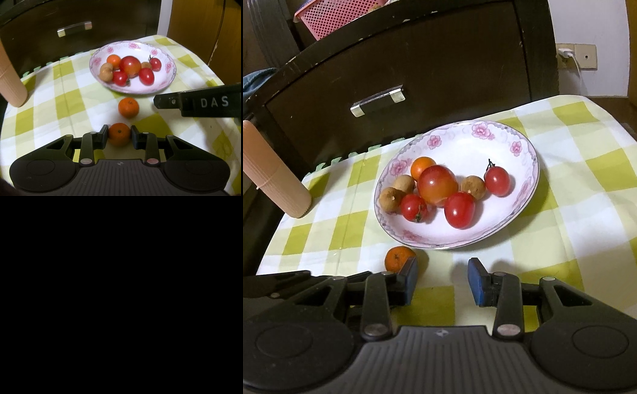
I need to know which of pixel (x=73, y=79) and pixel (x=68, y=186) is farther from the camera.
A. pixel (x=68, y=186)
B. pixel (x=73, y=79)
B
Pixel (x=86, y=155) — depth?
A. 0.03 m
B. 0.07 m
B
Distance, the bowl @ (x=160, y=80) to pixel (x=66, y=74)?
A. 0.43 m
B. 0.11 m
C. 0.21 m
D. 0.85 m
C
